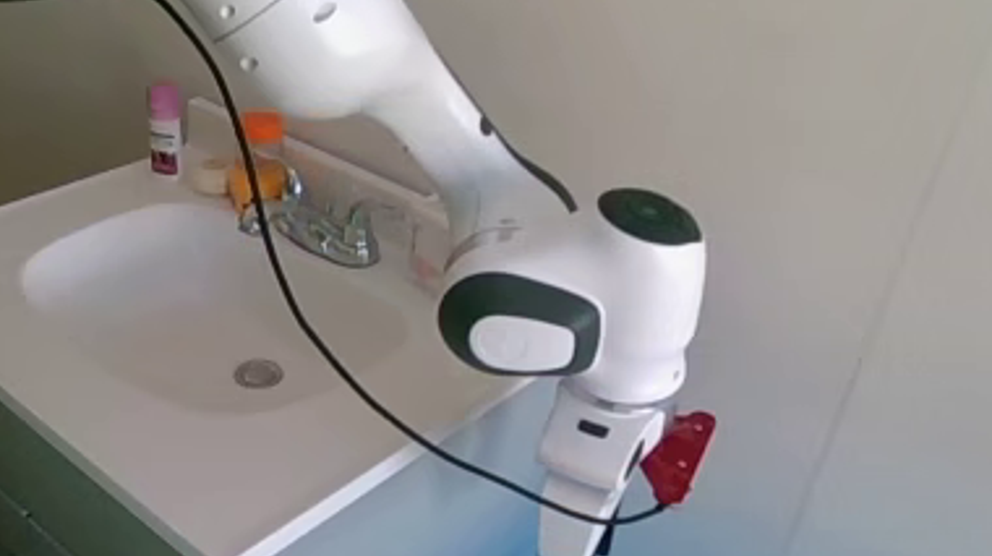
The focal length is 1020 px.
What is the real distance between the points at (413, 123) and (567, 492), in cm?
27.6
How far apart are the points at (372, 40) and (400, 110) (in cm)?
13.0
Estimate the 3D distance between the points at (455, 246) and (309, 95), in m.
0.172
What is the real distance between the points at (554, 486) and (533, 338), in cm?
11.6
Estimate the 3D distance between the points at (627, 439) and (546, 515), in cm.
7.9
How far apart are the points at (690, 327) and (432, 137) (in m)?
0.219
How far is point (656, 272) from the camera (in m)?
0.643
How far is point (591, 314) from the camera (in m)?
0.654
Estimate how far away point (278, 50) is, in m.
0.561
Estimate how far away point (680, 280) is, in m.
0.648
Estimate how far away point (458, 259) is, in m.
0.688
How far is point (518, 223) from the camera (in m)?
0.699
